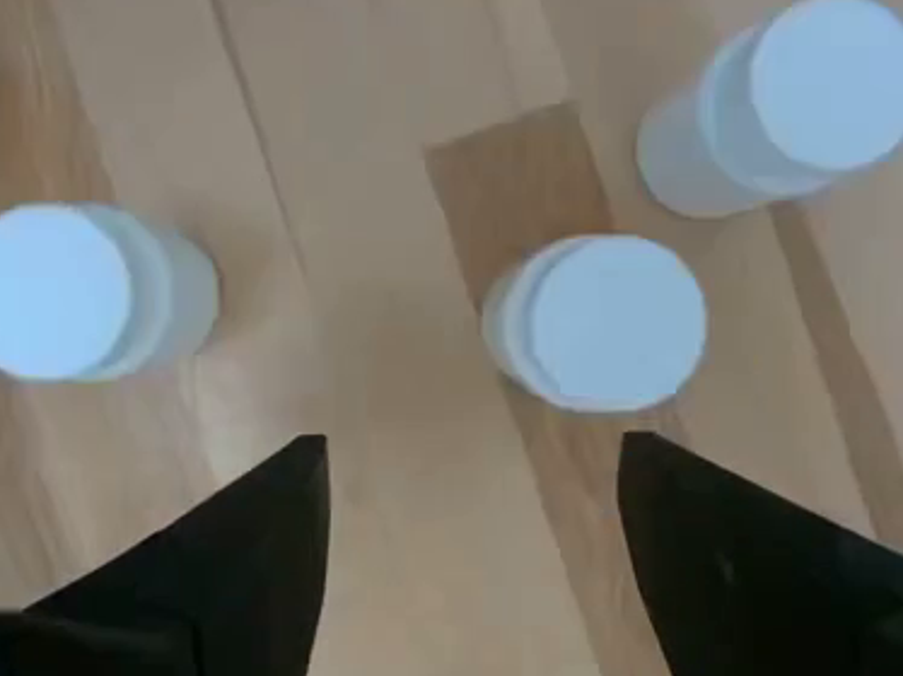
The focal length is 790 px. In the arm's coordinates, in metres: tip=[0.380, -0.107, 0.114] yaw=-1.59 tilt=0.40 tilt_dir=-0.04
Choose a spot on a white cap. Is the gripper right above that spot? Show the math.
White cap: pixel (616, 302)
Spot straight below the gripper: (445, 421)
Gap right in the picture ~ 0.031 m
Gap up in the picture ~ 0.028 m
Picture right, in the arm's axes = (cos(yaw), sin(yaw)) = (cos(-1.59), sin(-1.59)) = (-0.019, -1.000)
Picture up, in the arm's axes = (-sin(yaw), cos(yaw)) = (1.000, -0.019)
Move = gap right * picture right + gap up * picture up = 0.031 * (-0.019, -1.000) + 0.028 * (1.000, -0.019) = (0.027, -0.032) m
New position = tip + move = (0.380, -0.107) + (0.027, -0.032) = (0.407, -0.139) m
Distance to move = sqrt(0.027**2 + (-0.032)**2) = 0.042 m
Lined up (within 0.02 m)? 0.042 >= 0.02, so no
